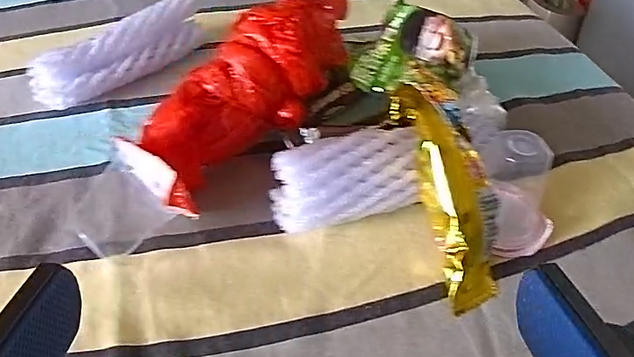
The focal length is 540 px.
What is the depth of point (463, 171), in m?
0.20
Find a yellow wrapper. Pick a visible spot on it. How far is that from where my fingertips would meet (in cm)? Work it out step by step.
Where the fingertips would meet: at (300, 252), depth ~ 13.1 cm
Yellow wrapper: at (454, 193), depth ~ 20.0 cm
Forward = object depth - fingertip depth = 20.0 - 13.1 = 6.9 cm
Right of the fingertips ~ 5.9 cm
Down from the fingertips ~ -0.4 cm
Total distance = sqrt(forward**2 + right**2 + down**2) = sqrt(6.9**2 + 5.9**2 + (-0.4)**2) = 9.1 cm
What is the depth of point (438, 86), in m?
0.23
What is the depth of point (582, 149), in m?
0.28
